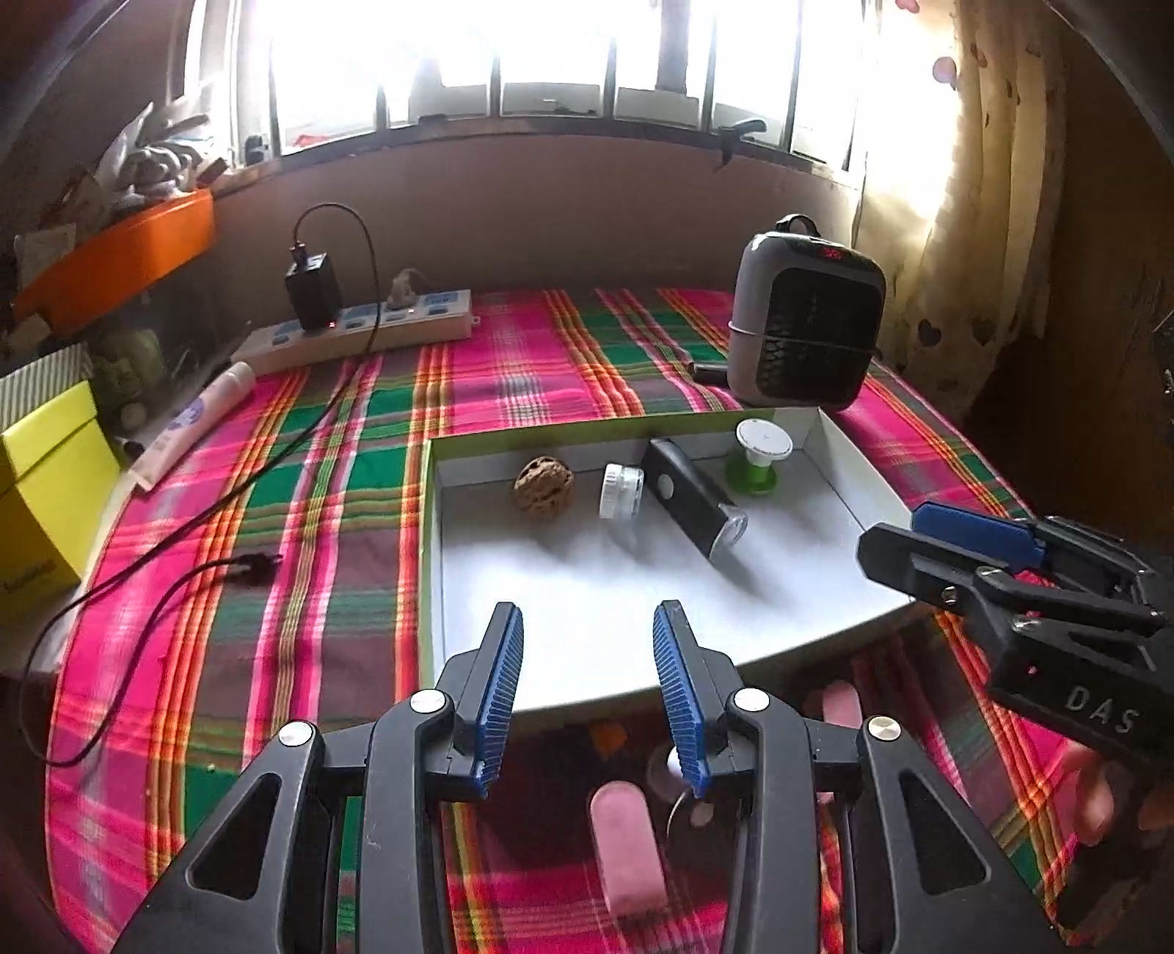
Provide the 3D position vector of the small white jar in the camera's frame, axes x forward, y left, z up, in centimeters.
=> [21.7, -1.6, 0.3]
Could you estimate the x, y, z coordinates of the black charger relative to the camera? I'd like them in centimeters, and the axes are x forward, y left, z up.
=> [32.8, 25.0, 18.9]
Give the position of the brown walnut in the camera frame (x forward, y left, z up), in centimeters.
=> [21.5, 2.1, 0.5]
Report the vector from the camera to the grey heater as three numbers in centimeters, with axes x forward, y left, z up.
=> [26.6, -15.1, 11.9]
